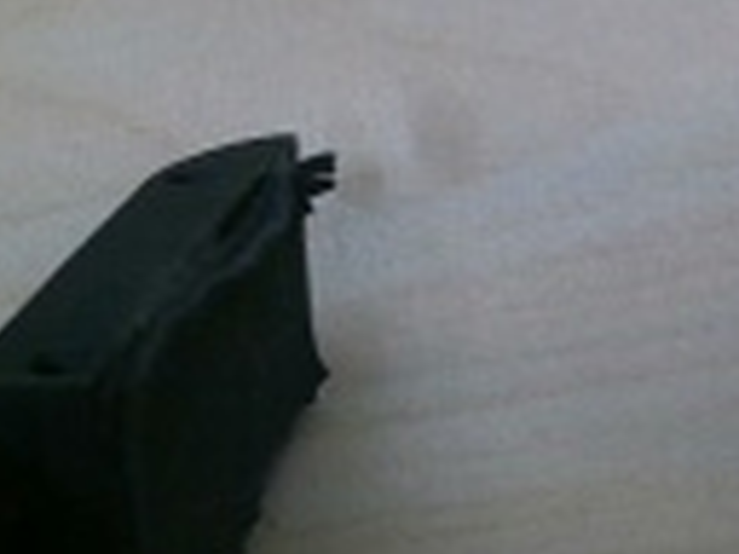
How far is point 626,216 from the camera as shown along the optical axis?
0.370 feet

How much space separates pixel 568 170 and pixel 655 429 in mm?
26

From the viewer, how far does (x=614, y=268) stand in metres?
0.11

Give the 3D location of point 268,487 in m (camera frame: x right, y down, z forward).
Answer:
(-0.008, 0.017, 0.107)

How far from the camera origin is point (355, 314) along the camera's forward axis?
0.11 meters

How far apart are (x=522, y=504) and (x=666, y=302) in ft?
0.07

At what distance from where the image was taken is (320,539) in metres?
0.11

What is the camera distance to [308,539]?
0.11 meters

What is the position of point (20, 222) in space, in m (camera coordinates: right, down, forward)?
(-0.031, -0.005, 0.122)

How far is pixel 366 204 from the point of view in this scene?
0.12m

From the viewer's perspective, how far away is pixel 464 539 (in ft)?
0.34

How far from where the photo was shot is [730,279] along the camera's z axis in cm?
10.9

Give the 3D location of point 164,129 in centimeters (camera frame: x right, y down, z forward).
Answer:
(-1.9, -1.4, 12.4)

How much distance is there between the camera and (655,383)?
0.349 feet

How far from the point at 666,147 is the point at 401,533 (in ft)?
0.14
